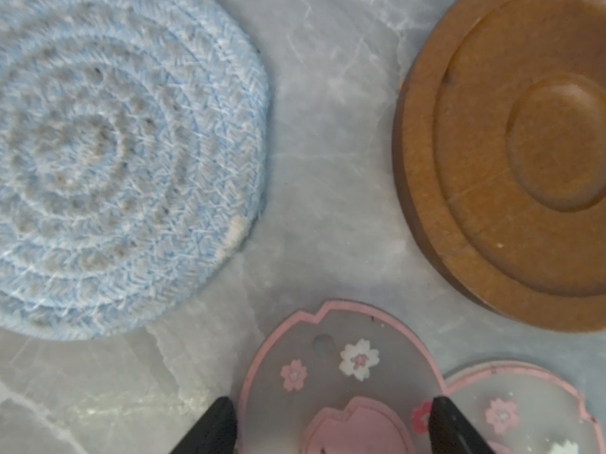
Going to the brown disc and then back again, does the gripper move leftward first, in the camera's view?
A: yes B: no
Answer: B: no
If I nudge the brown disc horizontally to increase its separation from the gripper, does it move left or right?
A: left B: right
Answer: B: right
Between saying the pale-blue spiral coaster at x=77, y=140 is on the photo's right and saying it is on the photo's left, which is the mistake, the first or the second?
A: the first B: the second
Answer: A: the first
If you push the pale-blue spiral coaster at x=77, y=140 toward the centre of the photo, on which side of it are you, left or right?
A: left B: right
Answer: A: left
